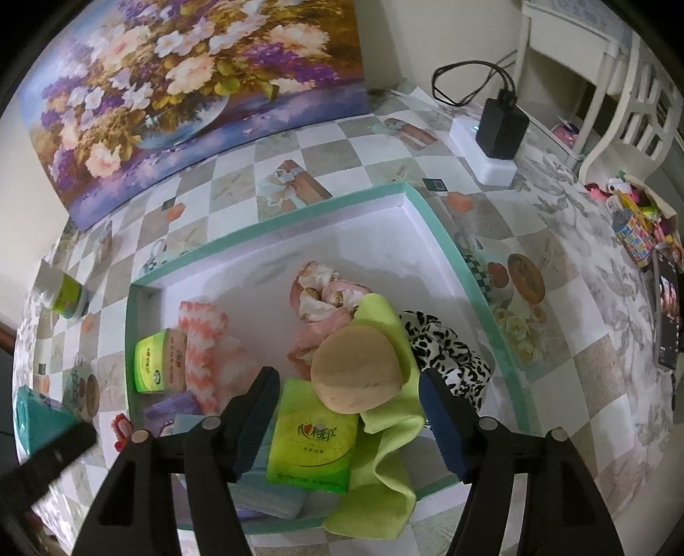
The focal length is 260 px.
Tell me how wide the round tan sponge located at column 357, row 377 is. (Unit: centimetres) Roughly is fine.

About 5 cm

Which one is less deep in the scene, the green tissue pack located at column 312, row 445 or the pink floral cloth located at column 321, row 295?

The green tissue pack

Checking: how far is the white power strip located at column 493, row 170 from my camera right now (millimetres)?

About 241 mm

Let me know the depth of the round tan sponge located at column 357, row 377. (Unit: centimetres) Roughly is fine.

About 13 cm

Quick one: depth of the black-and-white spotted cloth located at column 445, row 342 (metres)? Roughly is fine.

About 0.15 m

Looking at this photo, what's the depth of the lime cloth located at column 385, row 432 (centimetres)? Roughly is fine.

About 14 cm

